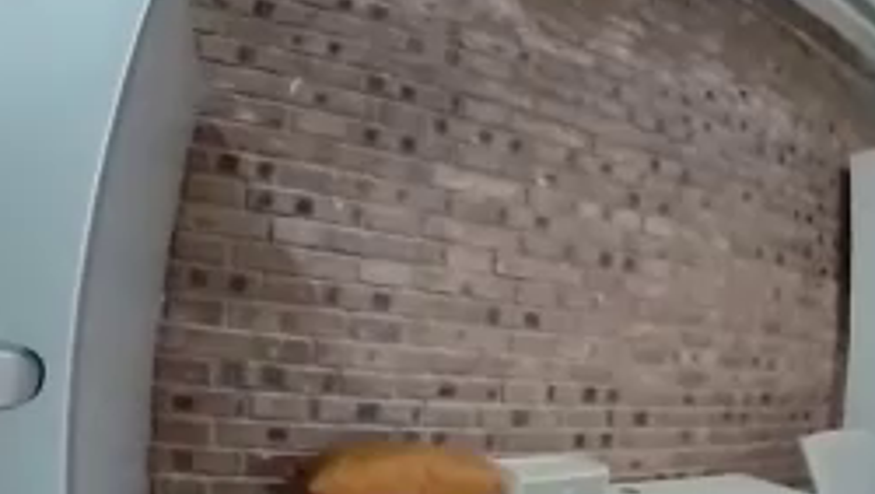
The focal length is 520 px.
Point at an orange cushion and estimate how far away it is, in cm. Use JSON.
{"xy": [365, 478], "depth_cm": 88.8}
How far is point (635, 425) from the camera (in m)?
1.366
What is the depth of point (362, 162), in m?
1.065
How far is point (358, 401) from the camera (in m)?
1.049
